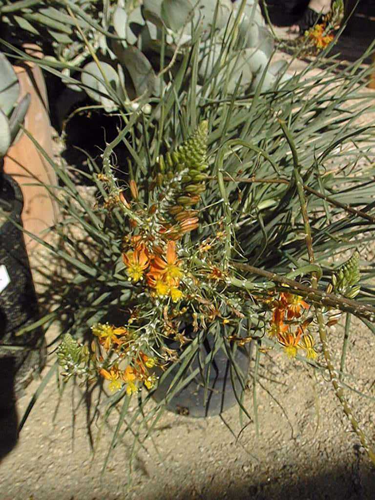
the broad blue-green leaf at (99, 83) depth (meters) = 1.35
the unopened flower spike at (347, 278) measured width (meters) = 0.03
nearest to cam (the black plastic pot at (215, 385)|the unopened flower spike at (347, 278)) = unopened flower spike
the unopened flower spike at (347, 278) maximum length (meters) = 0.05
gripper opening for the broad blue-green leaf at (99, 83) (meters) = 0.06
breadth of the black plastic pot at (215, 385) (meters) = 0.14
